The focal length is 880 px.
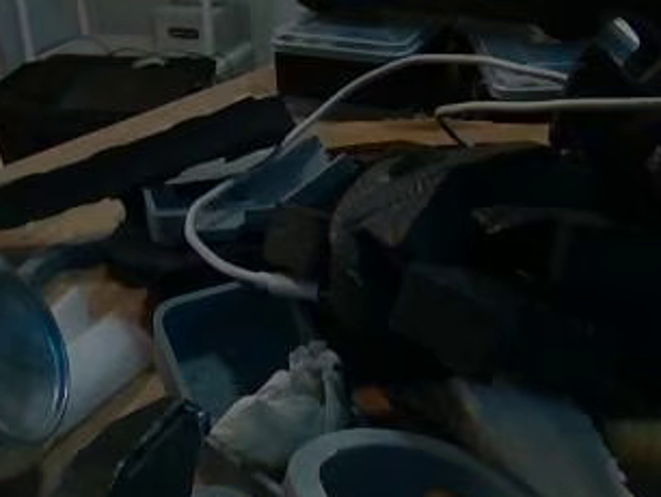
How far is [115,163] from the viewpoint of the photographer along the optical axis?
353mm

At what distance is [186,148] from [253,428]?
15.1 cm

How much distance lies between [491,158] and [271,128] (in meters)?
0.122

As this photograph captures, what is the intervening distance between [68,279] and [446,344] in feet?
0.638

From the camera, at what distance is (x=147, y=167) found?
0.352m

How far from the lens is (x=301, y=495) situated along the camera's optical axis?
0.646ft

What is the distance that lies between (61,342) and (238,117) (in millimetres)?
133

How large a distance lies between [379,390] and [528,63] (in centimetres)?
27.5

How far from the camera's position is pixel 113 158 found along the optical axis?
1.162 ft

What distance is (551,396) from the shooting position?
0.240 metres

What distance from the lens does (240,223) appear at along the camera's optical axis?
336mm

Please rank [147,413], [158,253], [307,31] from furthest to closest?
[307,31] → [158,253] → [147,413]

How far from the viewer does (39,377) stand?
0.242 meters

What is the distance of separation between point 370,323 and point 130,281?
0.145 meters

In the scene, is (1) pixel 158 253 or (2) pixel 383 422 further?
(1) pixel 158 253

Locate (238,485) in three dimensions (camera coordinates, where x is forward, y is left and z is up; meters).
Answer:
(0.237, 0.025, -0.064)

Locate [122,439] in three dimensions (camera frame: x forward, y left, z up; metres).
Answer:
(0.092, 0.021, -0.020)

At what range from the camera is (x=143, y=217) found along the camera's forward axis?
368 mm

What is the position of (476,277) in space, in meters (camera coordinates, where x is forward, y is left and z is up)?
(0.236, -0.040, -0.008)

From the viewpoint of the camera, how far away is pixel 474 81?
1.668 feet

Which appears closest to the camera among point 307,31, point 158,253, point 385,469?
point 385,469

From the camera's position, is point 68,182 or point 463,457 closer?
point 463,457
